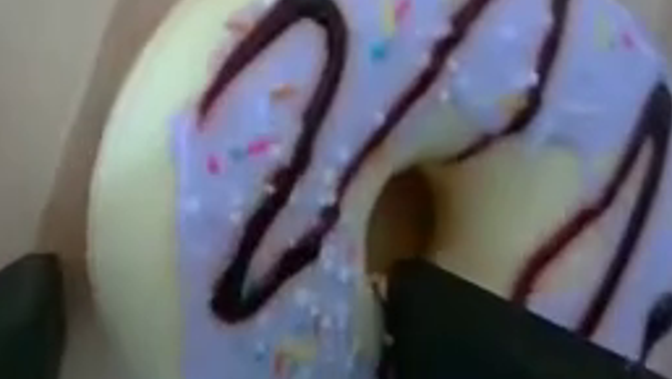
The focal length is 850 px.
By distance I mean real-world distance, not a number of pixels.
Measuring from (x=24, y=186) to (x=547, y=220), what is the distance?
0.06 meters

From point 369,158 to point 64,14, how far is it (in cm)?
4.2

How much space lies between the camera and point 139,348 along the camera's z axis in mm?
91

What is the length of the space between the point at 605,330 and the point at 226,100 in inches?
2.24

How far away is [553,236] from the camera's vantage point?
0.11 metres

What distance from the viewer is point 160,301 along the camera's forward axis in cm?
8.8

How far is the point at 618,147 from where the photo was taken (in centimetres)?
11.2

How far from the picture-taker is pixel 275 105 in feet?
0.29

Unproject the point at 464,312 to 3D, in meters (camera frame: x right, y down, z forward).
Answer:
(0.013, 0.013, 0.095)

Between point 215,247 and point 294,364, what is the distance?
0.02 m

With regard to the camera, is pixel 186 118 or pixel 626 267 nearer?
pixel 186 118

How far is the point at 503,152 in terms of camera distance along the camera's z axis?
106 millimetres

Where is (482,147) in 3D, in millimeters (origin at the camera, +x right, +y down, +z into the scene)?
(16, -5, 105)

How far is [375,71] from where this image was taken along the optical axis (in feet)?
0.31

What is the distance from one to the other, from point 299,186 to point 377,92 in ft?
0.04

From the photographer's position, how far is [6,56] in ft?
0.32

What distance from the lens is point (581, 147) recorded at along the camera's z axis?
0.11m

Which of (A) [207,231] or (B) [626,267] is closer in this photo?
(A) [207,231]

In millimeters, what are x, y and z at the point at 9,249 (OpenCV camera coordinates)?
(-40, 8, 99)

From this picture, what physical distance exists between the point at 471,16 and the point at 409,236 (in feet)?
0.10
